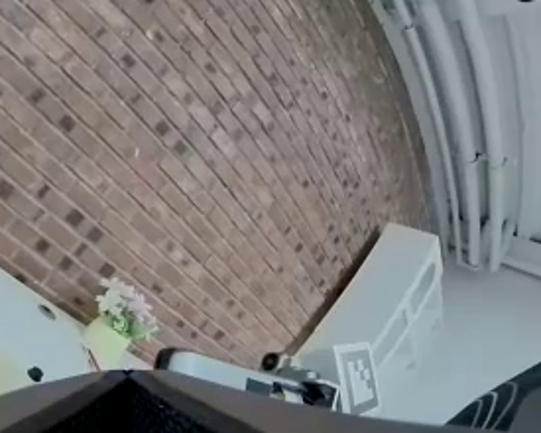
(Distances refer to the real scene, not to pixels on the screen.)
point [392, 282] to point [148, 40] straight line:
1302 mm.
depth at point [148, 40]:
673 mm.
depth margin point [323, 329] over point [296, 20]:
329 mm.
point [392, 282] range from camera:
1359 mm.
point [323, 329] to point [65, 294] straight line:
1075 mm.
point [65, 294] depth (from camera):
647 mm.
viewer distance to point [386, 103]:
1489 mm.
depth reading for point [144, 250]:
787 mm.
